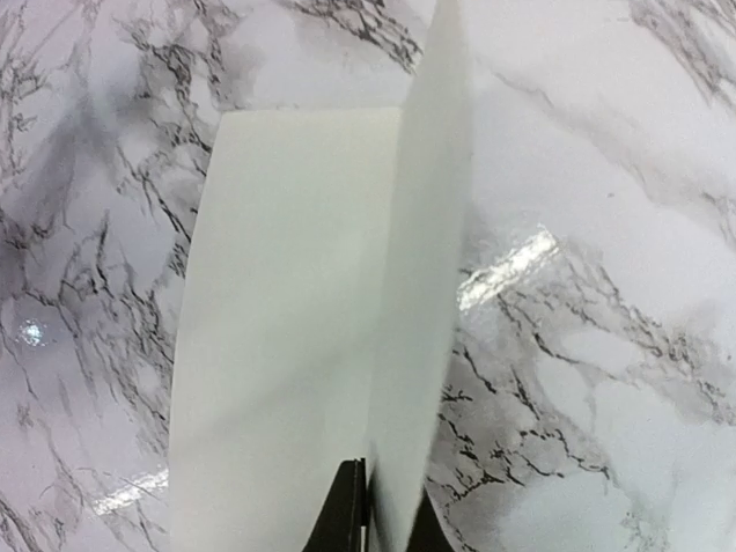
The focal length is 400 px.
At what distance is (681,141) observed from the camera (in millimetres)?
109

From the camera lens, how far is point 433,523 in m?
0.066

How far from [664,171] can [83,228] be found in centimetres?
22.8

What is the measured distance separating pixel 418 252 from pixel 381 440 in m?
0.057

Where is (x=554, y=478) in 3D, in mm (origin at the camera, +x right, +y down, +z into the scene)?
(59, 64, 106)

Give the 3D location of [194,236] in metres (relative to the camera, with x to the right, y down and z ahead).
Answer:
(-0.061, -0.014, 0.131)

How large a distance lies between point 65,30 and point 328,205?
22.3 cm

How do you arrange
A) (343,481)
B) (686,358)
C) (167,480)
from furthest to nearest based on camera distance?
(167,480) → (686,358) → (343,481)

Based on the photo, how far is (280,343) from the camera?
12.2 cm

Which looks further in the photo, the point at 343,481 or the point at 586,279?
the point at 586,279

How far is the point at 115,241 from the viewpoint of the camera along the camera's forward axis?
0.138m

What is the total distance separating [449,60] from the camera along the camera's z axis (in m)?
0.124

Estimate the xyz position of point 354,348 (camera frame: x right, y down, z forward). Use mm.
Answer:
(-4, 22, 118)

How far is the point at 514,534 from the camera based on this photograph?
0.105 metres

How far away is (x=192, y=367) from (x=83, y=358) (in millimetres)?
59

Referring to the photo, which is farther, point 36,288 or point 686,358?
point 36,288

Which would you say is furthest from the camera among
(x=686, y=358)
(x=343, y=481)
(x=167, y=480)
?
(x=167, y=480)

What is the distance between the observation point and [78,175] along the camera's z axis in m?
0.146

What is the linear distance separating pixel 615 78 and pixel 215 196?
0.151 m

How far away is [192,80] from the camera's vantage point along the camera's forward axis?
140 mm

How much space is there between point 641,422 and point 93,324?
20.6 centimetres

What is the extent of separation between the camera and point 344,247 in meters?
0.122
